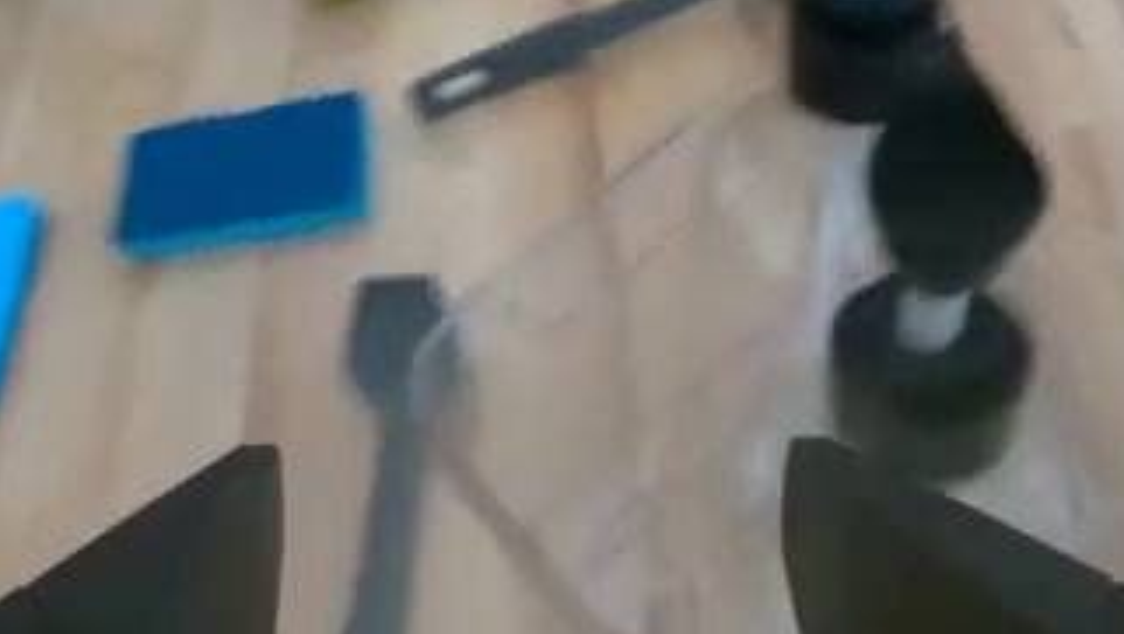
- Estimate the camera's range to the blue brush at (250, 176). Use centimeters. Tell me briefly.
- The blue brush at (250, 176) is at a depth of 46.8 cm.
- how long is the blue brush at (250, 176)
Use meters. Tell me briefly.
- The estimate for the length of the blue brush at (250, 176) is 0.106 m.
